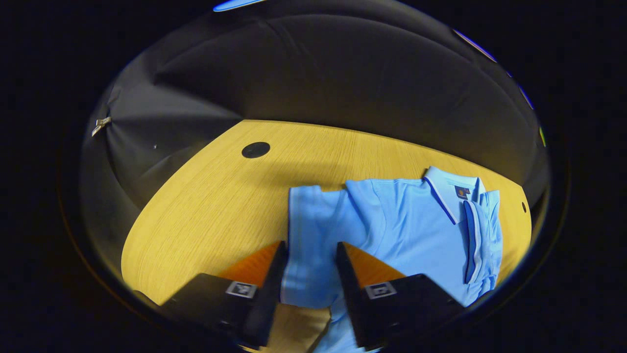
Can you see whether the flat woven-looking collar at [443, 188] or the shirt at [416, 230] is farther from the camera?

flat woven-looking collar

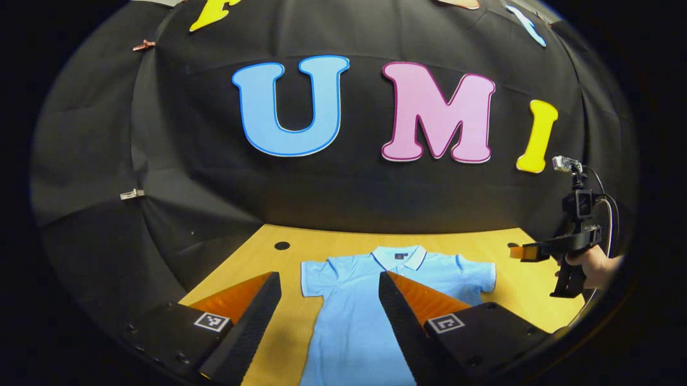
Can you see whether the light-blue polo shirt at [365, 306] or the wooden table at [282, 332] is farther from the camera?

light-blue polo shirt

